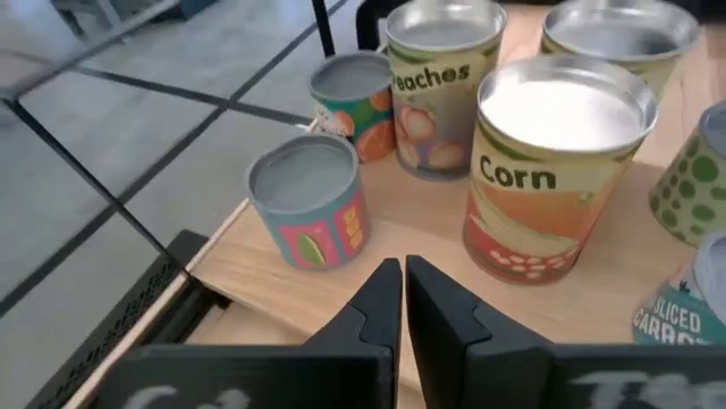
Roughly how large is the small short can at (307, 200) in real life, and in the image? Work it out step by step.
Physical span ≈ 8.2 cm
Endpoints: (296, 137), (319, 268)
Span in the image = √((319 - 296)² + (268 - 137)²) = 133 px
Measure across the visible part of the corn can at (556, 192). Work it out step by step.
Physical span ≈ 11.4 cm
Endpoints: (547, 281), (572, 55)
Span in the image = √((572 - 547)² + (281 - 55)²) = 227 px
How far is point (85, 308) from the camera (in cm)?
125.4
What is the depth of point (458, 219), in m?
0.24
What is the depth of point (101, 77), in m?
2.40
